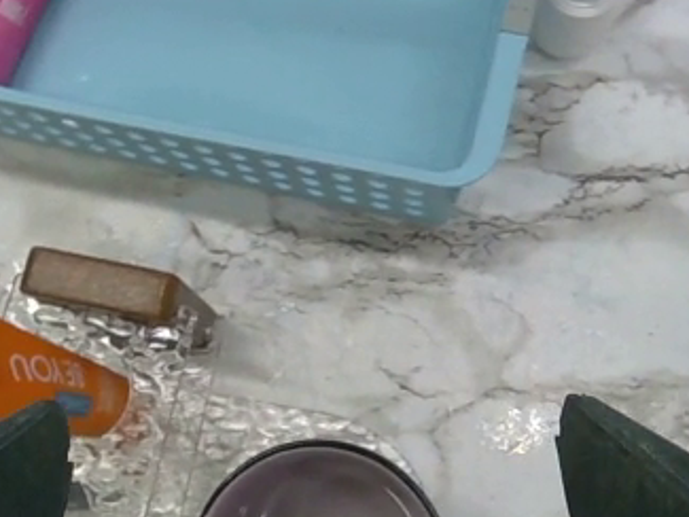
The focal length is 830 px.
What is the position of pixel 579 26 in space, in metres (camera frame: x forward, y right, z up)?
(0.368, 0.103, 0.101)

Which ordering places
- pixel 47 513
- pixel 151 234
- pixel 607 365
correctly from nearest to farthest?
pixel 47 513, pixel 607 365, pixel 151 234

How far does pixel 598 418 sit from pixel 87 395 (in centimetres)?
21.4

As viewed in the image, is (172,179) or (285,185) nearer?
(285,185)

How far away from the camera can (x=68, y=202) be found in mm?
404

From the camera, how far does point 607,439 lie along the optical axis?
0.395ft

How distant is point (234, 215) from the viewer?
0.40 m

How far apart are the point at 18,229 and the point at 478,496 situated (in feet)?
0.82

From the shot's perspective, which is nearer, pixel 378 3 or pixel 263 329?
pixel 263 329

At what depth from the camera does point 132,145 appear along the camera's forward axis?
36.5cm

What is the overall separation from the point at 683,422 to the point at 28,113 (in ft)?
1.02

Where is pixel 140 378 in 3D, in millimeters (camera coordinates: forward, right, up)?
(313, -77, -46)

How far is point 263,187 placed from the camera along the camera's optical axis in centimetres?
38.7

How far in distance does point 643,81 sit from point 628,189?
0.06m

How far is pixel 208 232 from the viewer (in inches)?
15.56

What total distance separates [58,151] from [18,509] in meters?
0.32

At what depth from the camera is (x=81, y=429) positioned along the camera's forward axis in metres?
0.30

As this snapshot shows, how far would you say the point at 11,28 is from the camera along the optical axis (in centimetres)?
40.3

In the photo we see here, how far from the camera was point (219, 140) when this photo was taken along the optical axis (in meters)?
0.32

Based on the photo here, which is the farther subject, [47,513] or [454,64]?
[454,64]

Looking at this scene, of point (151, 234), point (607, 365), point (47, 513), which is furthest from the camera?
point (151, 234)

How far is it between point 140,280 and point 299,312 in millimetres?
92

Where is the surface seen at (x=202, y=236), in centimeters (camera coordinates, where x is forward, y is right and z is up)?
(39.5, -6.7, 1.0)
